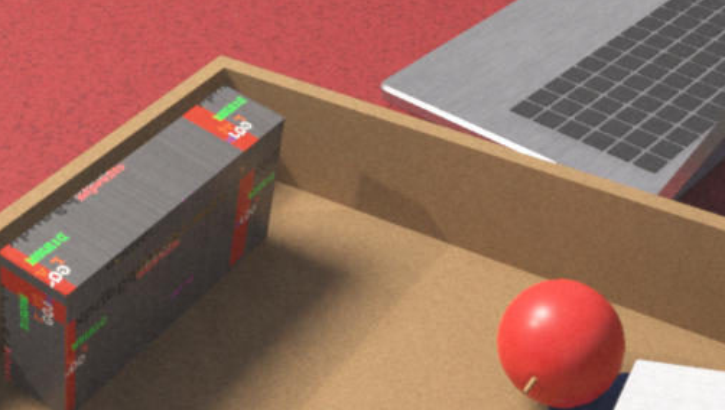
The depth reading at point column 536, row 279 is 733 mm.
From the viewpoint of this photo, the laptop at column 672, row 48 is 916 mm away.
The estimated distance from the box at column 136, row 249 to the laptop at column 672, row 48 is 453 mm.
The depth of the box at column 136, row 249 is 631 mm.
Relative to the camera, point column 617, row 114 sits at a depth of 849 mm.
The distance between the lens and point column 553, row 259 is 722 mm.
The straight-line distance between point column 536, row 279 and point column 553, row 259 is 18 mm.
